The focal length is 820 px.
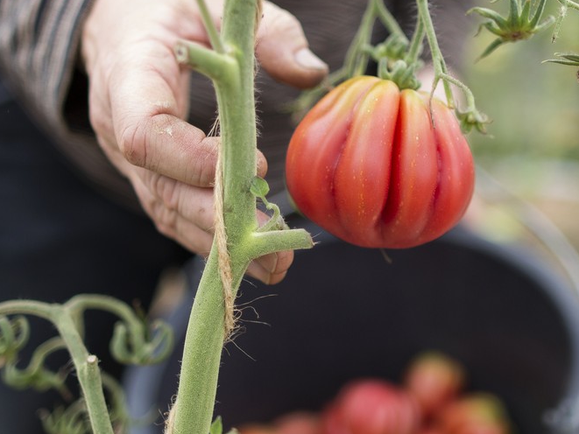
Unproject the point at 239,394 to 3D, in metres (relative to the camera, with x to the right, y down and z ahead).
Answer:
(-0.06, 0.22, 1.06)

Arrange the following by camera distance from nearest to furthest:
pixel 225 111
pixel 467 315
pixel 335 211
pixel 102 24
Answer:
pixel 225 111
pixel 335 211
pixel 102 24
pixel 467 315

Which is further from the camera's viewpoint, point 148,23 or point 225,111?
point 148,23

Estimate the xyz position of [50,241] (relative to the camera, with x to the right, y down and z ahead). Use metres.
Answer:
(-0.24, 0.02, 0.85)

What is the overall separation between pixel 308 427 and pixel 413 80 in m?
0.82

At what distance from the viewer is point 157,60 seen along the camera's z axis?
1.28 ft

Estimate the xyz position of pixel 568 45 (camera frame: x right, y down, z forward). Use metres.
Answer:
(0.66, -0.41, 1.92)

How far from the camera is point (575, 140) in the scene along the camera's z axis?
268 centimetres

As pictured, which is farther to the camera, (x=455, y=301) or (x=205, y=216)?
(x=455, y=301)

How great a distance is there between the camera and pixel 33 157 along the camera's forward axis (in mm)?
839

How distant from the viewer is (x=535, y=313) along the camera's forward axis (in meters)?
0.97

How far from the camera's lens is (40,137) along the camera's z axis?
2.75ft

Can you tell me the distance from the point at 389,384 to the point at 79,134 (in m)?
0.77

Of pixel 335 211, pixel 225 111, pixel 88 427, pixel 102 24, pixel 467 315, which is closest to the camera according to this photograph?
pixel 225 111

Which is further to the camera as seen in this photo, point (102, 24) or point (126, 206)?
point (126, 206)

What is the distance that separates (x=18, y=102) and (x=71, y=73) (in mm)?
385

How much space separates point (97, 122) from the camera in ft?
1.49

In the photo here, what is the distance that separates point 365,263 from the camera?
3.56ft

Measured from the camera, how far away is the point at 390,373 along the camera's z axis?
119 cm

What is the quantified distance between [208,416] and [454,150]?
15cm

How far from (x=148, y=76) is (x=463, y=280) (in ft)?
2.48

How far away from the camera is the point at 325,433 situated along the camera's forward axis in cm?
109

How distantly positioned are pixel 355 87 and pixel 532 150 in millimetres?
2051
